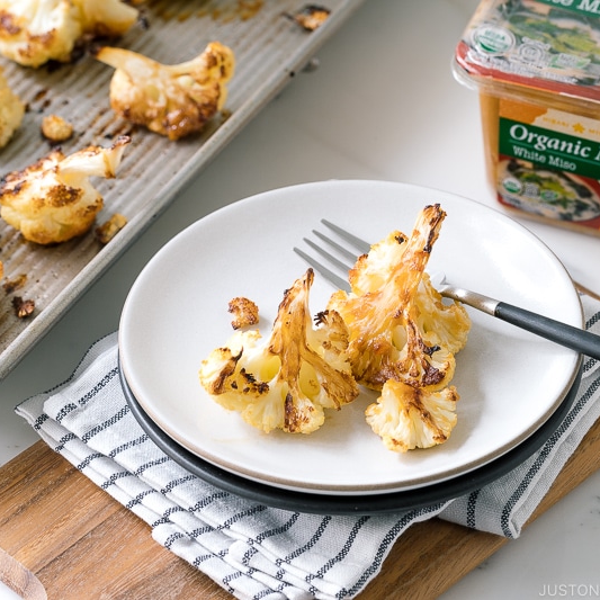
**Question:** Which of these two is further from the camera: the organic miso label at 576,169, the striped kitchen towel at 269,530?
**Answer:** the organic miso label

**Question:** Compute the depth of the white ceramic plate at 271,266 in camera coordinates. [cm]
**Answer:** 65.9 cm

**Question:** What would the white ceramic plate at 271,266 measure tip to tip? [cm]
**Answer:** 17.8 cm

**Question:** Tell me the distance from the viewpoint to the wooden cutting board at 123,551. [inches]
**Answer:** 23.9 in

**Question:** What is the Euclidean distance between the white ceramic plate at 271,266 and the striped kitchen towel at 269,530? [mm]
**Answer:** 117 mm

